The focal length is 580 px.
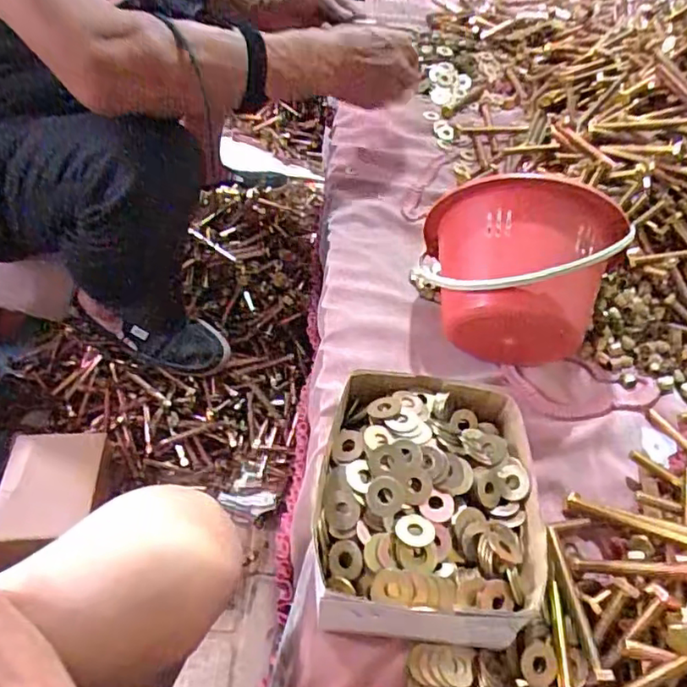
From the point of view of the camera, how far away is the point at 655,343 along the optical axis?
576mm

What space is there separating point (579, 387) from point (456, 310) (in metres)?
0.148

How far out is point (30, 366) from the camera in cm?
102.9

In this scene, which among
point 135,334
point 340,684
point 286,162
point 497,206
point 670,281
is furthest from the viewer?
point 286,162

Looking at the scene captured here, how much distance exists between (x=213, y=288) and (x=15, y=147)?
1.218 ft

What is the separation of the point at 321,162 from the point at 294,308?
62.6 centimetres

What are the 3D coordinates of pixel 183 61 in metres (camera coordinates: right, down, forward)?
(-0.142, -0.250, 0.517)

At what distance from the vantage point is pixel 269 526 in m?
0.897

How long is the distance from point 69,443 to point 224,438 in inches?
9.03

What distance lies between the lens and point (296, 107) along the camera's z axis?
1.366 metres

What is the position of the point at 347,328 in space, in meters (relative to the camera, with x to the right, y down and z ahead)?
(0.004, -0.014, 0.568)

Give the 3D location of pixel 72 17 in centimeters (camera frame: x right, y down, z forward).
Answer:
(-22.6, -27.2, 48.6)

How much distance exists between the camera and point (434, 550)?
0.368m

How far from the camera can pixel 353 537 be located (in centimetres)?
37.8

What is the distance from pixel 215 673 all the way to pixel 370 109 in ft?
2.506

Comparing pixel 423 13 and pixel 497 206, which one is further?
pixel 423 13

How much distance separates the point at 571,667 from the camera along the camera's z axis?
0.376m

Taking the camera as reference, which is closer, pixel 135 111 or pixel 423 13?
pixel 135 111

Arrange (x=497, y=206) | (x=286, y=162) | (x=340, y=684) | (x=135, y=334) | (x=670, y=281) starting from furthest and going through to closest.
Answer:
(x=286, y=162), (x=135, y=334), (x=670, y=281), (x=497, y=206), (x=340, y=684)

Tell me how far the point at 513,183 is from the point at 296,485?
1.130ft

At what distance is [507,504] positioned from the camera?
40.5cm

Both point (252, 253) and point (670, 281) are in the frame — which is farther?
point (252, 253)

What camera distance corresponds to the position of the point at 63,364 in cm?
101.8
